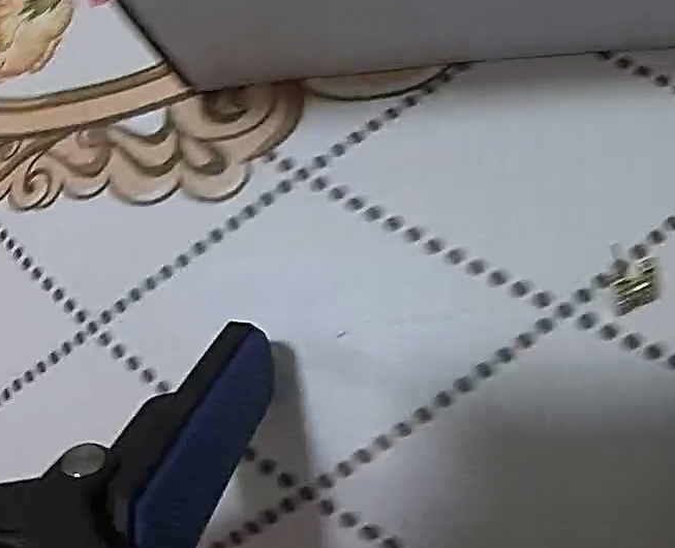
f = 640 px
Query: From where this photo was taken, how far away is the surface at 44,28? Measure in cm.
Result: Close to 17.8 cm.
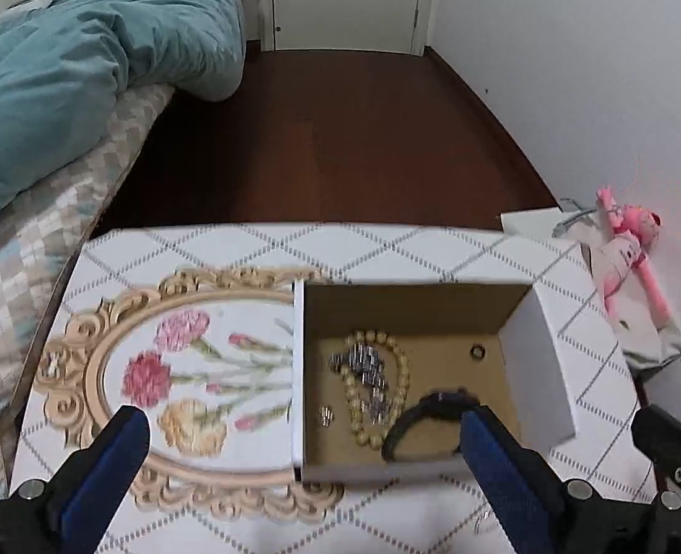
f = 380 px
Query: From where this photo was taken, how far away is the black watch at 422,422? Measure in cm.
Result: Close to 26.0 cm.
